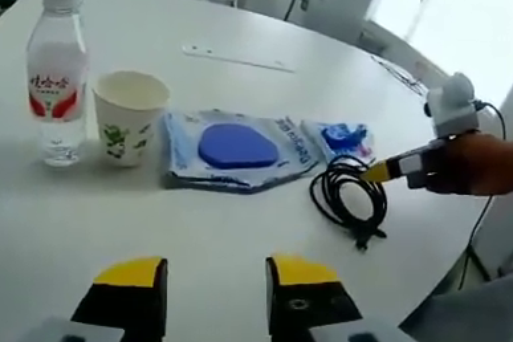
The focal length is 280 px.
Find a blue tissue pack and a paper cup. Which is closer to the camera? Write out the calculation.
Blue tissue pack: at (223, 151), depth ≈ 32.9 cm
Paper cup: at (131, 98), depth ≈ 27.5 cm
Depths: 27.5 < 32.9
Answer: paper cup
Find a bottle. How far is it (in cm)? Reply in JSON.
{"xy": [57, 58], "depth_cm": 18.2}
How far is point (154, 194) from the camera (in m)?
0.264
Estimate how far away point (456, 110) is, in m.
0.241
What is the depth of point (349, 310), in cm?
6.5
